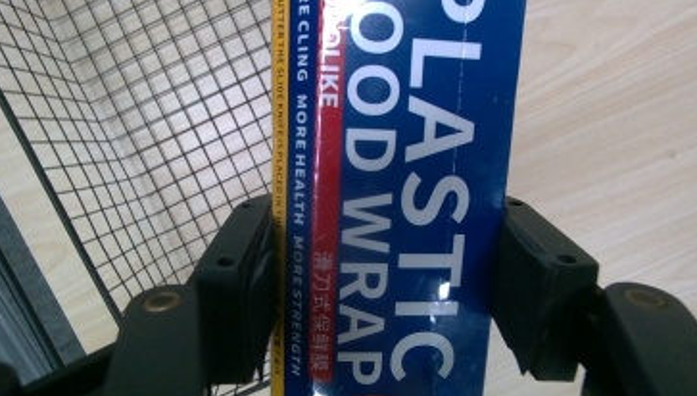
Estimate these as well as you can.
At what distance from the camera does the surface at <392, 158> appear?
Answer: 0.075 meters.
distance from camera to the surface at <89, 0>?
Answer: 0.246 meters.
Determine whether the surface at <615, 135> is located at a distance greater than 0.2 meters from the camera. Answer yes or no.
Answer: Yes.
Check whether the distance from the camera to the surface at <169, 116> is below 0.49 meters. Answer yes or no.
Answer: Yes.
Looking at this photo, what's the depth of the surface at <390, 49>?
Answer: 0.074 meters.
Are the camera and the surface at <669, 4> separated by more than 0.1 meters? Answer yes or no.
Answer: Yes.
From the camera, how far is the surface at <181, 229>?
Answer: 0.267 meters.
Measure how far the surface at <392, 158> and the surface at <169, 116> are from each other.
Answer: 0.221 meters.
